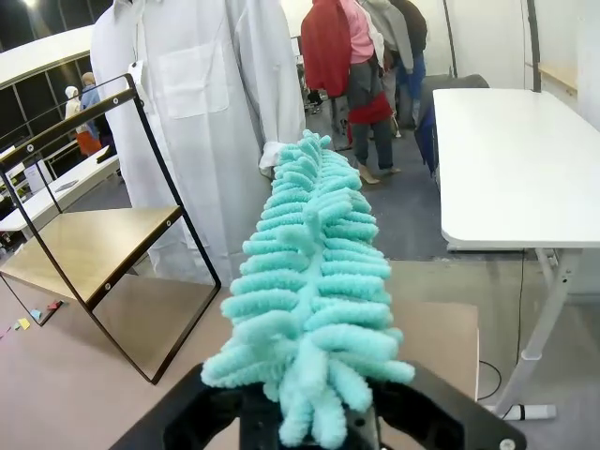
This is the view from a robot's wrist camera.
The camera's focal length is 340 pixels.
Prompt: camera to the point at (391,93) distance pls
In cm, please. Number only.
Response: 274.3

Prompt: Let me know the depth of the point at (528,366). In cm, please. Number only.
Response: 68.2

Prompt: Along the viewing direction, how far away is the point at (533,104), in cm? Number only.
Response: 98.9

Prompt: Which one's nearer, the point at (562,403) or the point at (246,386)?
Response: point at (246,386)

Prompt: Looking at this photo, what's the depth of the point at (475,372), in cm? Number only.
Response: 31.7

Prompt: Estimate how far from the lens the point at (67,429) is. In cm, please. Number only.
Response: 34.6

